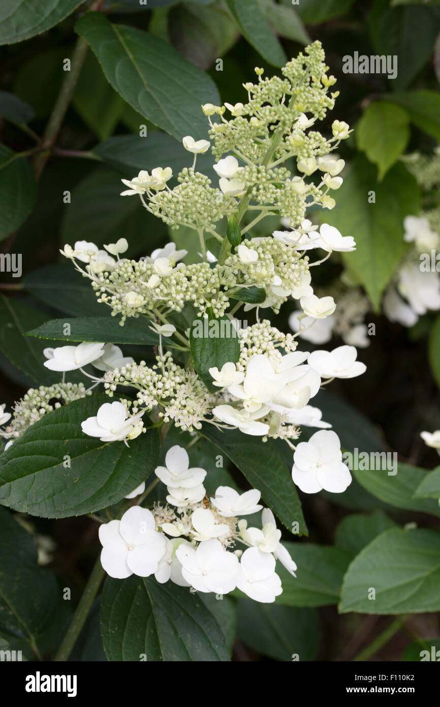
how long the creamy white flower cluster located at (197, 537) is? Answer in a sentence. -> Along its longest axis, the creamy white flower cluster located at (197, 537) measures 8.2 cm.
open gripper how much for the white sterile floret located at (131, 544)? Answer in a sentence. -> To fit around the white sterile floret located at (131, 544), the fingers should spread 3.1 cm.
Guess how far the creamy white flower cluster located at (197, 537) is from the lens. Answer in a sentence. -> The z-distance from the camera to the creamy white flower cluster located at (197, 537) is 38.5 cm.
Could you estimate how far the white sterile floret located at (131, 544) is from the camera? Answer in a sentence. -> The distance between the lens and the white sterile floret located at (131, 544) is 38.7 cm.
